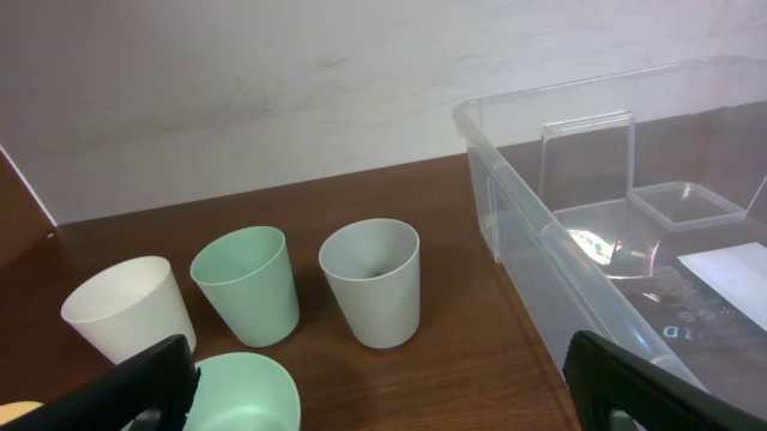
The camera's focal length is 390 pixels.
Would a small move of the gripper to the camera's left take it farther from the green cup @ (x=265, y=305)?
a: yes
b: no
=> b
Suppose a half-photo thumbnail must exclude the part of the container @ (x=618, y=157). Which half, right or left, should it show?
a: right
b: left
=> b
